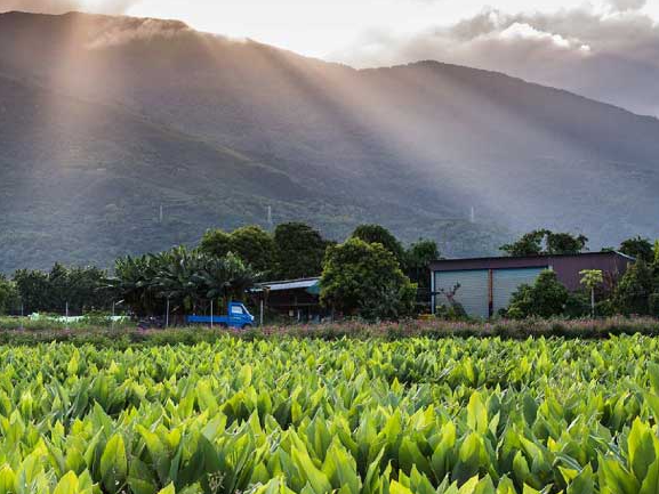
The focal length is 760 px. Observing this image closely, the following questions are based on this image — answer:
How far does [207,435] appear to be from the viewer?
2803 mm

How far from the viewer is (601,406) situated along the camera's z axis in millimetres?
3748

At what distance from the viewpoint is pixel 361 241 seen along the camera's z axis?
137ft

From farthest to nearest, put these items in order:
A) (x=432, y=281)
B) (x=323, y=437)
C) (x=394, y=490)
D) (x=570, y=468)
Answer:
1. (x=432, y=281)
2. (x=323, y=437)
3. (x=570, y=468)
4. (x=394, y=490)

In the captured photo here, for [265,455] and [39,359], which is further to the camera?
[39,359]

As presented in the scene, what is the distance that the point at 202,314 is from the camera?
42456 mm

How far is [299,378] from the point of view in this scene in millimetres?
5043

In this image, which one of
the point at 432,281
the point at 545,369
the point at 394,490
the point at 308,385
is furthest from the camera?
the point at 432,281

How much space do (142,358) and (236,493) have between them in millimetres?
4867

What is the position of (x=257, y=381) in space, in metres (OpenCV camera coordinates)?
(-0.47, 0.88, 4.92)

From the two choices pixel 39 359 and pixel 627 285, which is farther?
pixel 627 285

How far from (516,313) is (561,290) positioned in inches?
109

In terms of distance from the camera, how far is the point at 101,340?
19649 mm

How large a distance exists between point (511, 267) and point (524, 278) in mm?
1449

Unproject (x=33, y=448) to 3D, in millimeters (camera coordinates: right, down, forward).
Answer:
(-1123, 771, 2886)

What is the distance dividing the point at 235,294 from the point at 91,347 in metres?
34.1

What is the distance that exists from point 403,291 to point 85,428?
41.6 meters

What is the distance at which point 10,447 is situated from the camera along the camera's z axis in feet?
9.50

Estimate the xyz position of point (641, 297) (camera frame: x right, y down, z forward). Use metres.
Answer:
(17.86, 2.89, 42.75)

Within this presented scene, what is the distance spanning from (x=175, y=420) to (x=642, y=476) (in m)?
1.86

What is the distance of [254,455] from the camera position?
2.67 meters

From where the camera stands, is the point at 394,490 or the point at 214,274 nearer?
the point at 394,490

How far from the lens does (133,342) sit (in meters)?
19.9
